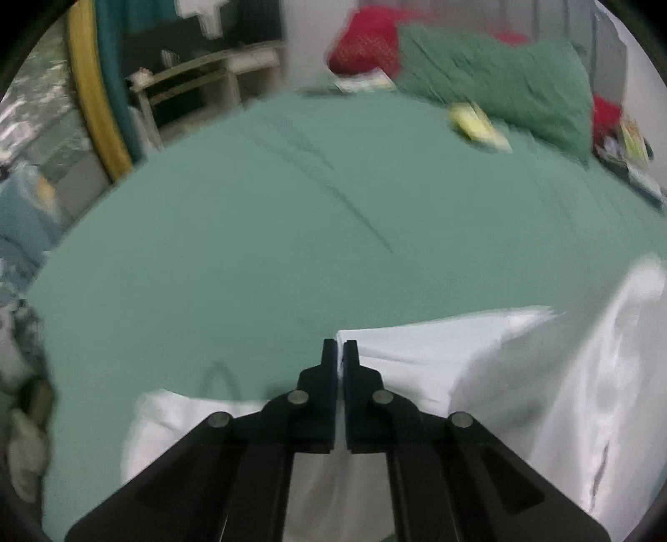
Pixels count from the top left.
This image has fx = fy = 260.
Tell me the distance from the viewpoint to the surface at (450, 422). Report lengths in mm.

Roughly 65 millimetres

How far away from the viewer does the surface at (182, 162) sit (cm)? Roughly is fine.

Roughly 36 centimetres

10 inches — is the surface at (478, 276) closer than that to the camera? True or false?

True

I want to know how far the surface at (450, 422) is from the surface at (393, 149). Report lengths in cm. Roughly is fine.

Roughly 33 centimetres

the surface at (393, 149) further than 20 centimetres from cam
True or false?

True

